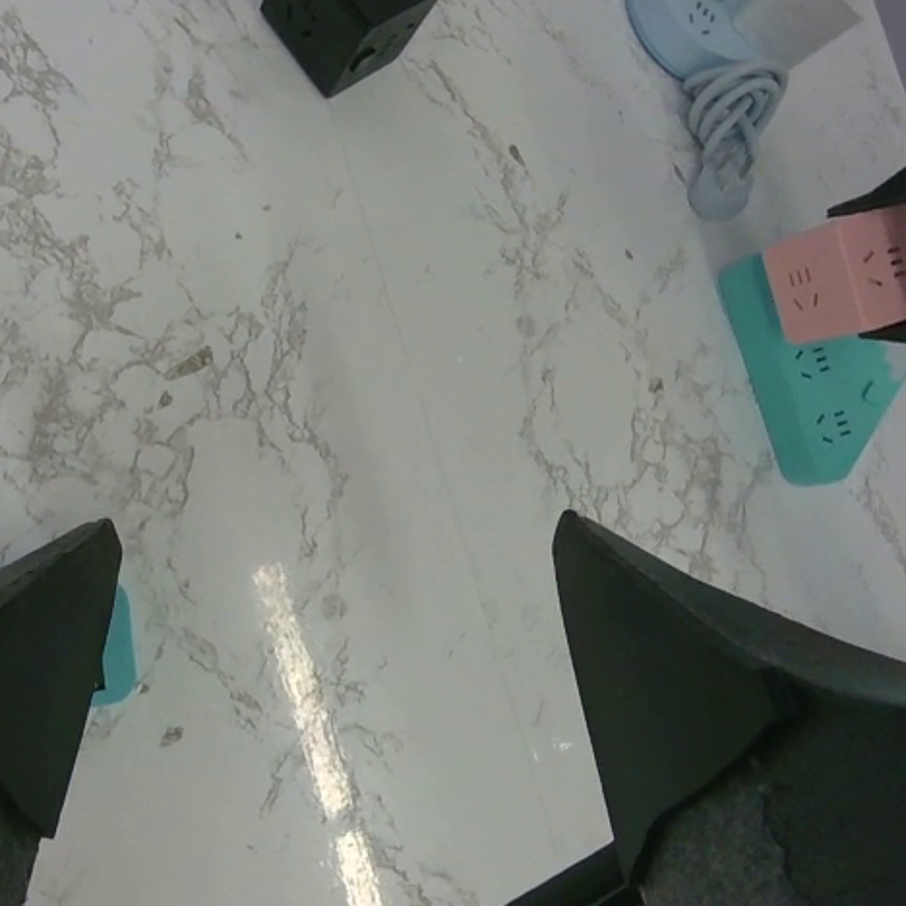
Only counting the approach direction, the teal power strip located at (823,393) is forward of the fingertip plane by twenty-four centimetres.
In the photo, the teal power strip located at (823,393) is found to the right of the gripper.
